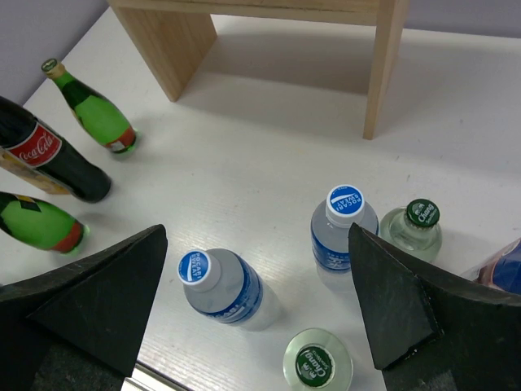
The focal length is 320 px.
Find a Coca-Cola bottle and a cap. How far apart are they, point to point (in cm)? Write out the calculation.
Coca-Cola bottle: pixel (28, 138), depth ~ 41.9 cm
Cap: pixel (344, 201), depth ~ 25.1 cm
Gap across the image ~ 38.5 cm
Depth gap = 41.9 - 25.1 = 16.8 cm
Straight-line distance = sqrt(gap across the image**2 + depth gap**2) = sqrt(38.5**2 + 16.8**2) = 42.0 cm
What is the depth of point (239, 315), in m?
0.304
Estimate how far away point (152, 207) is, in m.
0.535
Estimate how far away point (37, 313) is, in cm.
6.8
